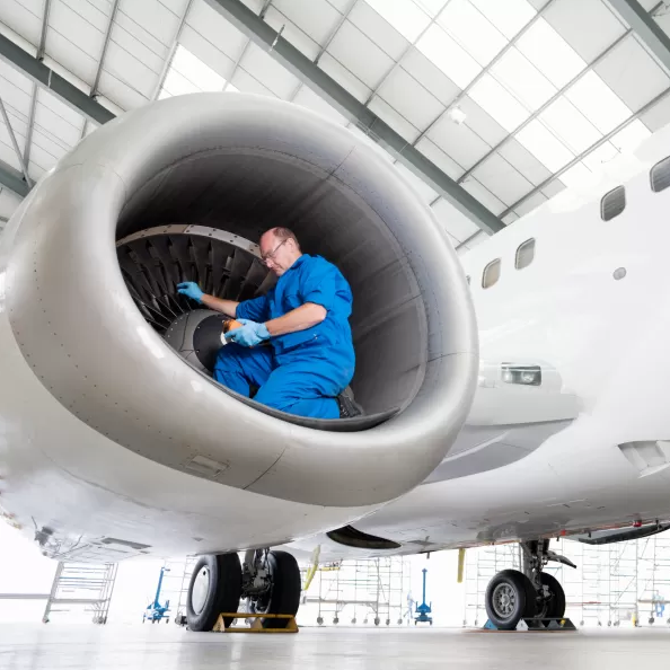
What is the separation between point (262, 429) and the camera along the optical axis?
1.49 m

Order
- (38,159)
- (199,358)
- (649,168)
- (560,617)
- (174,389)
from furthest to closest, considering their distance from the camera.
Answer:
(38,159) → (560,617) → (649,168) → (199,358) → (174,389)

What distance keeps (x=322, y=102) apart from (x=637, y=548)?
17.4 meters

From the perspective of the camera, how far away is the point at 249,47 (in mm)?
10758

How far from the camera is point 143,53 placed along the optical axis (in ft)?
37.0

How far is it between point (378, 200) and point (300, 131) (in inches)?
13.4

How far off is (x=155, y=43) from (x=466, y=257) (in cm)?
815

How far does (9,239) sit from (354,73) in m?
10.0

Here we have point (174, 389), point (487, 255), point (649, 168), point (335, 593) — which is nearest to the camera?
point (174, 389)

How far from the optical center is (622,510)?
4.48m

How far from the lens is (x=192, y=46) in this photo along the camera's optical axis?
36.0ft

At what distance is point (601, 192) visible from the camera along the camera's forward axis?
3744 mm

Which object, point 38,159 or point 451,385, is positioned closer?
point 451,385

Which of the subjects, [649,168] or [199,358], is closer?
[199,358]

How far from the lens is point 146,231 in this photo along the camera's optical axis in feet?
7.41

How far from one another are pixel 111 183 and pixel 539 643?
3450mm

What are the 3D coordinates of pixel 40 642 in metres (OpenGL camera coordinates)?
(-1.01, -1.05, -2.33)

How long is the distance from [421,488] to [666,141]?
2.29 meters

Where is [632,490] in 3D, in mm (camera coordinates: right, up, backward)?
(1710, -892, -3914)

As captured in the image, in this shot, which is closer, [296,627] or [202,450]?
[202,450]

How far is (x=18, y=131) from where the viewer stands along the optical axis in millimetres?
14055

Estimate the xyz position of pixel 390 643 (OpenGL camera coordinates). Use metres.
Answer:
(0.27, -1.51, -3.32)

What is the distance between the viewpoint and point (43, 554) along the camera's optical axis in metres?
2.65
